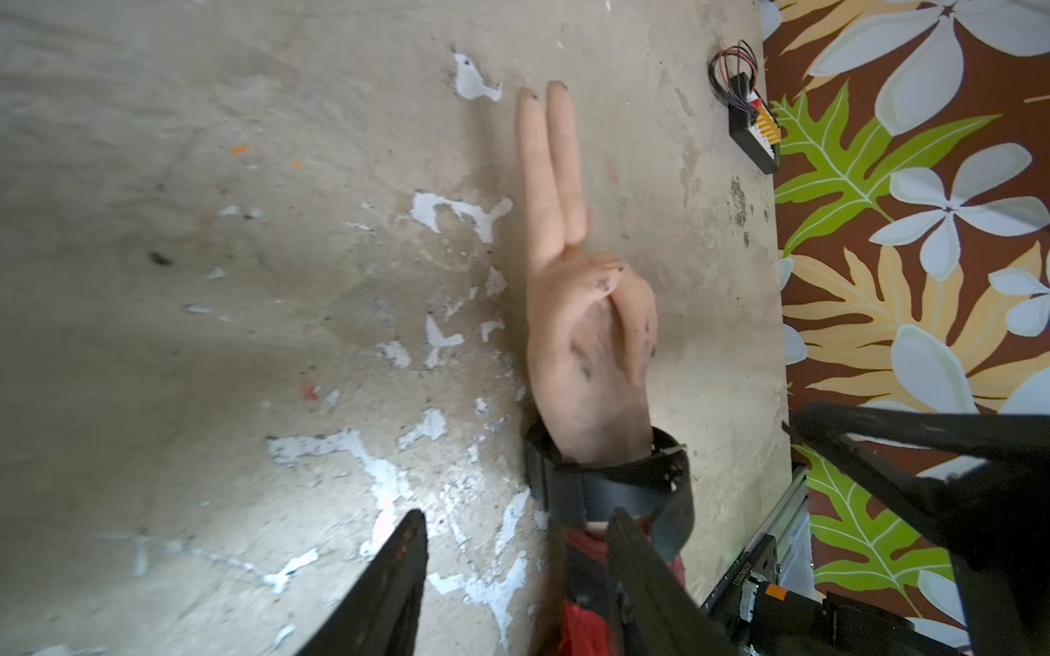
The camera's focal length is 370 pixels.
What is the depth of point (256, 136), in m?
0.129
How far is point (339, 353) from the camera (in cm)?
14.4
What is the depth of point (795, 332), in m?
0.605
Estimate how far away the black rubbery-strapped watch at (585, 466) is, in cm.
17.1
